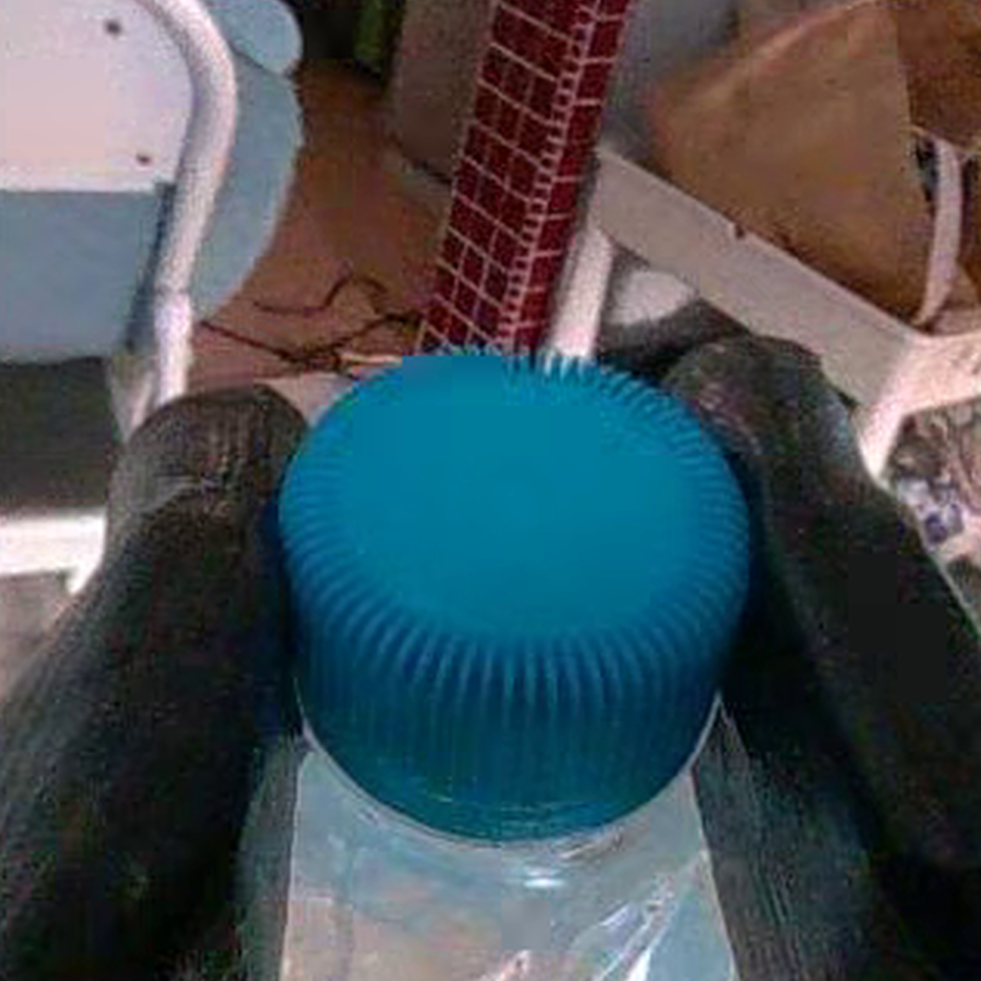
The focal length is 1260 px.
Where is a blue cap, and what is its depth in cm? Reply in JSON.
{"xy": [515, 530], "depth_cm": 7.6}
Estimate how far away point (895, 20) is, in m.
1.105
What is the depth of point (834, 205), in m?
1.138
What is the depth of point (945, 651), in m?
0.065
